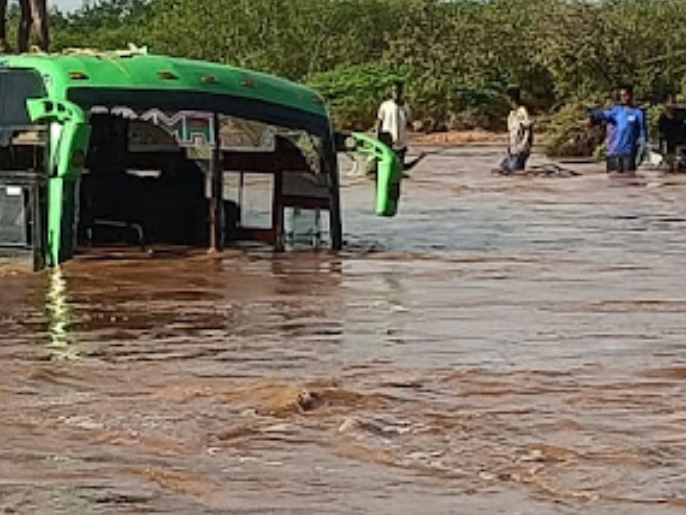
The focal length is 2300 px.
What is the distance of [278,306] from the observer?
1427 cm

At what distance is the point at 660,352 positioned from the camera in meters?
12.2

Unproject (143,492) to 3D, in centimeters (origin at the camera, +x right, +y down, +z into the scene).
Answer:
(-71, 84, 823)

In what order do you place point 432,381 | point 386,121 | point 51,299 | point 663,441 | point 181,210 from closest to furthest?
point 663,441, point 432,381, point 51,299, point 181,210, point 386,121

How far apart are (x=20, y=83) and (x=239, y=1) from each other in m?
31.7

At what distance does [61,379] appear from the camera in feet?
36.7

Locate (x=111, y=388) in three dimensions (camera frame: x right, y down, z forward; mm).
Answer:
(-1095, 623, 10886)

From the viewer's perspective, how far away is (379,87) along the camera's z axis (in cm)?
4214

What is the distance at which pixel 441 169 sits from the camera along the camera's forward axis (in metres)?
33.0

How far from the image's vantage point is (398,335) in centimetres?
1300

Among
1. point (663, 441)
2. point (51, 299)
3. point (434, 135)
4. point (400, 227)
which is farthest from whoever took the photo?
point (434, 135)

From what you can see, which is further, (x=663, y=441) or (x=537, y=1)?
(x=537, y=1)

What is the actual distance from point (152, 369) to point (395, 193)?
21.6 feet

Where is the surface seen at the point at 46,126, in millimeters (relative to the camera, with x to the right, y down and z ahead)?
(-1963, -869, 15164)

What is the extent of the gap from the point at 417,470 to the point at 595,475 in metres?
0.66

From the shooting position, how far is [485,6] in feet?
145

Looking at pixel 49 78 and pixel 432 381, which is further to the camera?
pixel 49 78

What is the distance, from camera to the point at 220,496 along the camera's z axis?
8.13 metres

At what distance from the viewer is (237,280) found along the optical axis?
15.6 m

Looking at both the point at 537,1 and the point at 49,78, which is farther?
the point at 537,1

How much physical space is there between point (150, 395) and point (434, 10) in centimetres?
3460

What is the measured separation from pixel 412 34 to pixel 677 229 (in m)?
22.1

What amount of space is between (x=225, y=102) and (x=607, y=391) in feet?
19.1
